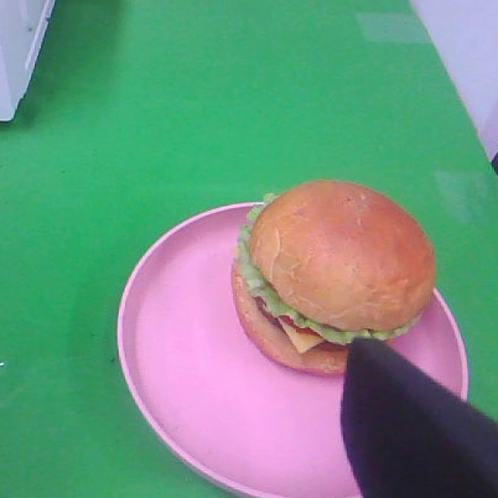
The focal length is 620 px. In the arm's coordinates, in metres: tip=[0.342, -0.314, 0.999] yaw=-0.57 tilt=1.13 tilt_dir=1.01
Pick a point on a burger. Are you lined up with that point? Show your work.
Burger: pixel (338, 271)
Where the gripper would land if lowered vertically: below the image
Offset right in the image ≈ 0.094 m
Offset up in the image ≈ 0.143 m
Image right, in the arm's axes = (cos(yaw), sin(yaw)) = (cos(-0.57), sin(-0.57)) = (0.842, -0.540)
Image up, in the arm's axes = (-sin(yaw), cos(yaw)) = (0.540, 0.842)
Move = offset right * image right + offset up * image up = 0.094 * (0.842, -0.540) + 0.143 * (0.540, 0.842) = (0.156, 0.070) m
New position = tip + move = (0.342, -0.314) + (0.156, 0.070) = (0.498, -0.244) m
Distance to move = sqrt(0.156^2 + 0.070^2) = 0.171 m
Lined up (within 0.02 m)? 0.171 >= 0.02, so no
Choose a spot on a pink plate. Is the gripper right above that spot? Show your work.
Pink plate: pixel (191, 387)
Where the gripper would land if lowered vertically: below the image
Offset right in the image ≈ 0.018 m
Offset up in the image ≈ 0.122 m
Image right, in the arm's axes = (cos(yaw), sin(yaw)) = (cos(-0.57), sin(-0.57)) = (0.842, -0.540)
Image up, in the arm's axes = (-sin(yaw), cos(yaw)) = (0.540, 0.842)
Move = offset right * image right + offset up * image up = 0.018 * (0.842, -0.540) + 0.122 * (0.540, 0.842) = (0.081, 0.093) m
New position = tip + move = (0.342, -0.314) + (0.081, 0.093) = (0.423, -0.221) m
Distance to move = sqrt(0.081^2 + 0.093^2) = 0.123 m
Lined up (within 0.02 m)? 0.123 >= 0.02, so no
